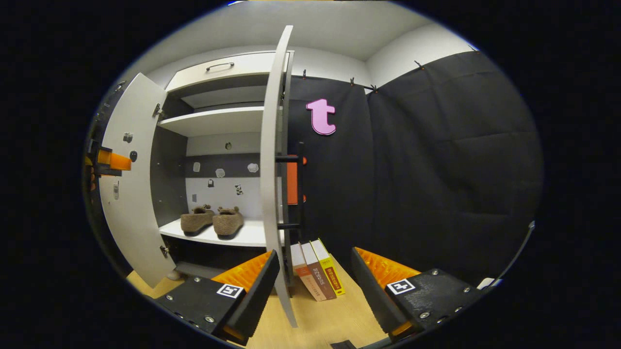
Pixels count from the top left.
Q: From where this photo was taken, how far away is pixel 320,178? A rough figure will do.
A: 87 cm
Q: Is pixel 228,172 set back farther from the camera than pixel 384,139?
A: No
Q: the depth at pixel 363,142? A rough figure will do.
A: 94 cm
Q: Depth estimate for pixel 391,197, please. A rough figure will do.
A: 86 cm
Q: Find the distance between pixel 384,139 and pixel 391,197. A rough figure will do.
A: 43 cm
Q: How far is pixel 355,196 from where the picture was taken? A rough figure will do.
A: 91 cm
